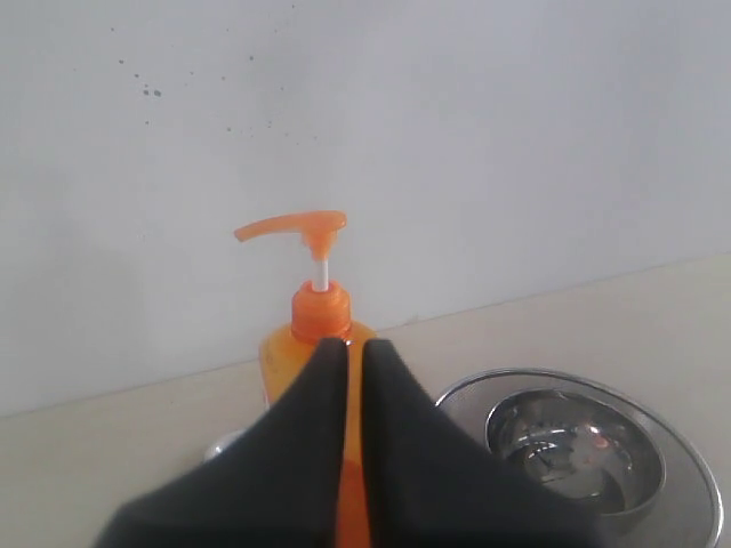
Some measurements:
Q1. Work out how far the spot at pixel (507, 383) is from the camera's viewpoint. Tell me briefly.
A1. 53.1 cm, roughly.

Q2. distance from camera to the orange soap bottle at pixel (316, 325)? Tell me briefly.
A2. The depth is 32.5 cm.

Q3. For this image, determine the depth of the spot at pixel (652, 403). Tell me briefly.
A3. Roughly 60.3 cm.

Q4. Out of the spot at pixel (194, 201) and the spot at pixel (688, 37), which is closer in? Tell me briefly.
A4. I'd say the spot at pixel (194, 201).

Q5. So how far is the orange soap bottle at pixel (316, 325) from the spot at pixel (370, 164)? Tell me briefly.
A5. The distance is about 32.8 cm.

Q6. Tell me how far into the scene the spot at pixel (370, 164) sits, measured from the camera. Tell me briefly.
A6. I'd estimate 62.1 cm.

Q7. The spot at pixel (428, 24) — depth? Tell me briefly.
A7. The spot at pixel (428, 24) sits about 57.2 cm away.

Q8. Say the depth of the spot at pixel (142, 309). Tell me briefly.
A8. 60.1 cm or so.

